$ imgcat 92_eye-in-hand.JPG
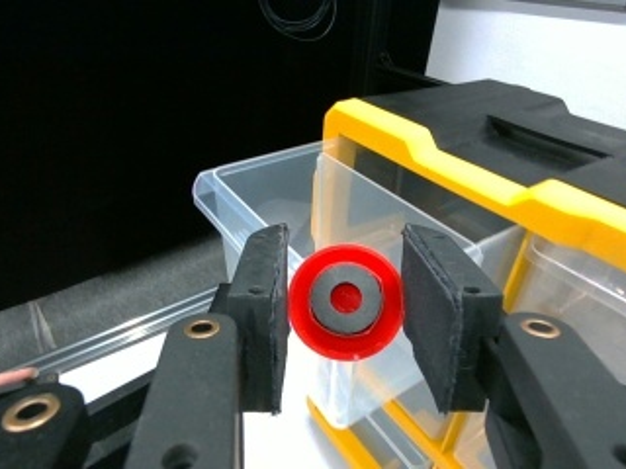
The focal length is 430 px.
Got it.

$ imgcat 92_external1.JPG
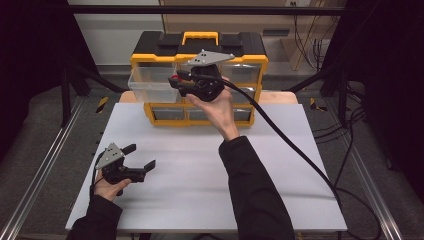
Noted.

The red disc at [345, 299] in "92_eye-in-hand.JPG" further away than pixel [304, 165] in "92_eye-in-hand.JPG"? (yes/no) No
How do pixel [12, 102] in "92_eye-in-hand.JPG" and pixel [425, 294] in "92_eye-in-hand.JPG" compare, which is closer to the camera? Pixel [425, 294] in "92_eye-in-hand.JPG"
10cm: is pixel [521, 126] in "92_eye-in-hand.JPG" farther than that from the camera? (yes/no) Yes
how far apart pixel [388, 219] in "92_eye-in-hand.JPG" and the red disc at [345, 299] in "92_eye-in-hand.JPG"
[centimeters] 13.7cm
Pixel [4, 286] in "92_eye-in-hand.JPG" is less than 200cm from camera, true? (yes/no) Yes
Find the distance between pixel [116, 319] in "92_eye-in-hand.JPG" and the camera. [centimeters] 139.6cm
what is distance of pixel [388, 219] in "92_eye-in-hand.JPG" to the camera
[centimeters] 21.9cm
